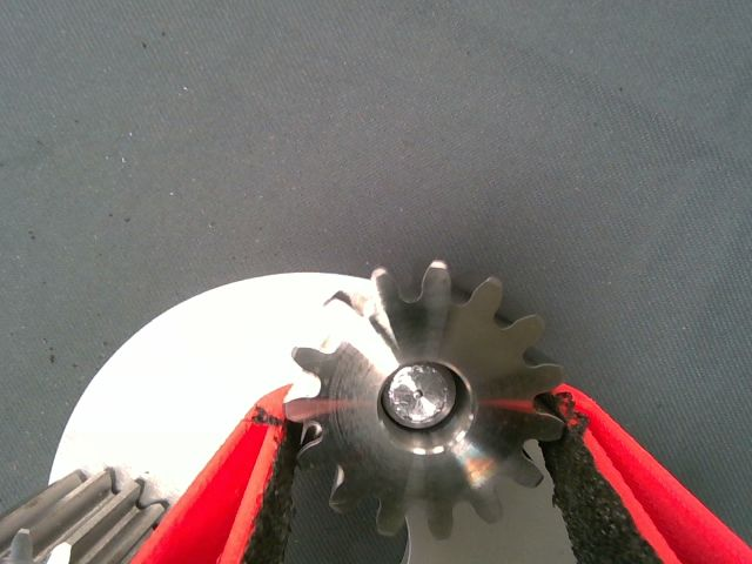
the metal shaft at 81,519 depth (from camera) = 4.1 inches.
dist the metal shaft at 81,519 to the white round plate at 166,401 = 1.2 inches.
